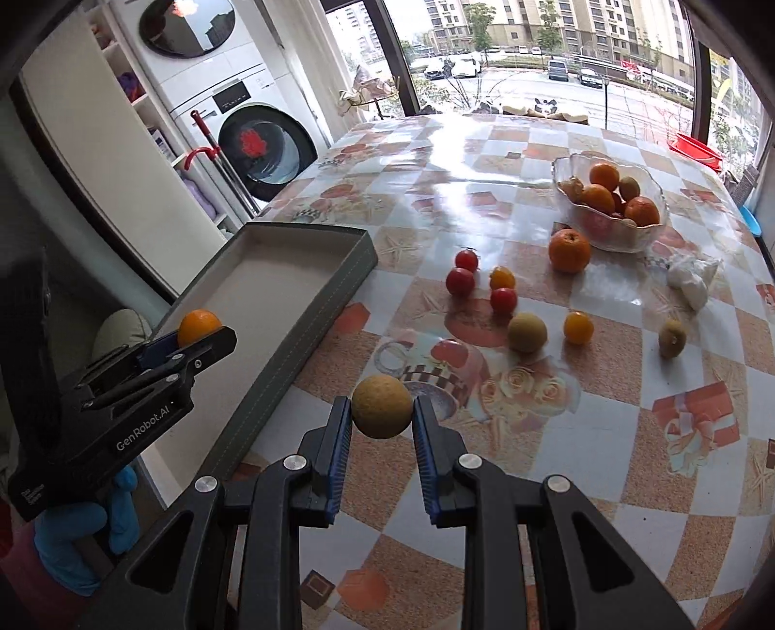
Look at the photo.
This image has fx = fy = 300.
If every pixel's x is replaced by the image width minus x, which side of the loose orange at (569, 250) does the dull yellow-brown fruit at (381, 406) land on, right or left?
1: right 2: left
1
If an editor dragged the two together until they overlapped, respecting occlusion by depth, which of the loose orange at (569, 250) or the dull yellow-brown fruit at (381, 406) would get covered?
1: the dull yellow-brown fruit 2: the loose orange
2
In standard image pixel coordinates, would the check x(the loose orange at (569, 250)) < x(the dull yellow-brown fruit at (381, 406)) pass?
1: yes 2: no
2
